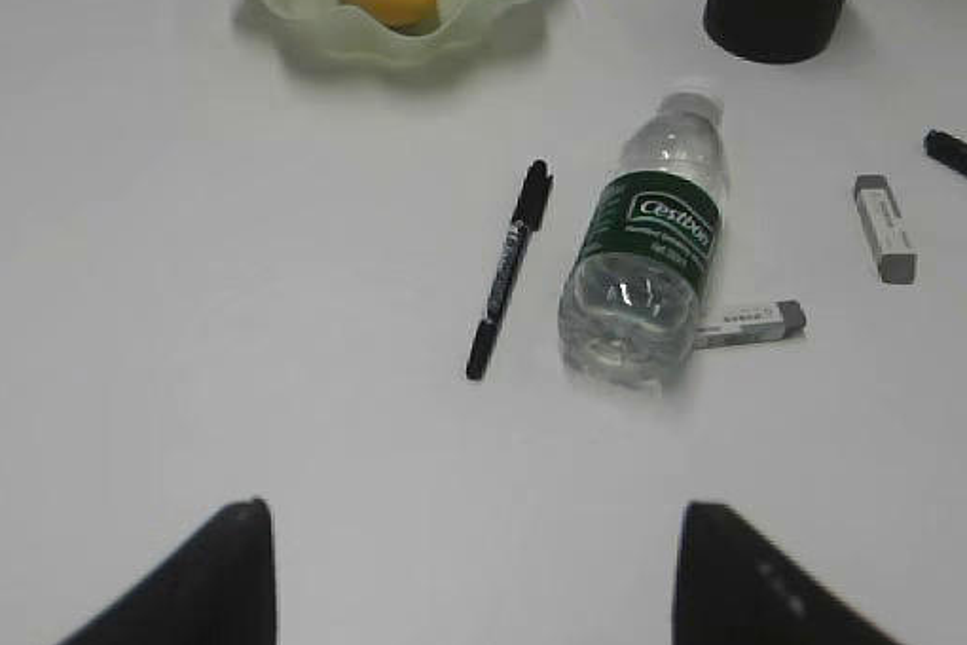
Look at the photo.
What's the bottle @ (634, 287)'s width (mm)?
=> approx. 54mm
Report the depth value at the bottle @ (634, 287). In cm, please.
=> approx. 38.7cm
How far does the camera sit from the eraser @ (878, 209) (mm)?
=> approx. 470mm
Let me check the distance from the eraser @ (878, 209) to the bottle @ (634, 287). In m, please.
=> approx. 0.166m
